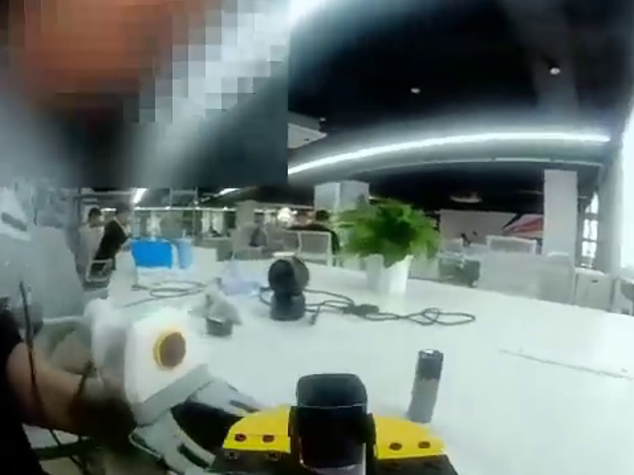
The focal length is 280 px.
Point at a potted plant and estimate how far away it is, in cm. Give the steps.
Pixel: (385, 231)
Opposite edges: (364, 258), (425, 214)
Size in pixels = sqrt((425 - 364)^2 + (258 - 214)^2) = 75 px
Actual size: about 24.6 cm
Depth = focal length * actual size / size in pixels = 280 * 24.6 / 75 = 91.8 cm
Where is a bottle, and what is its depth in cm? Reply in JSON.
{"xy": [429, 366], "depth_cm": 25.6}
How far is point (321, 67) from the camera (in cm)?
226.8
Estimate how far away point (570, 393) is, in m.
0.277
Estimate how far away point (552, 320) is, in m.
0.641
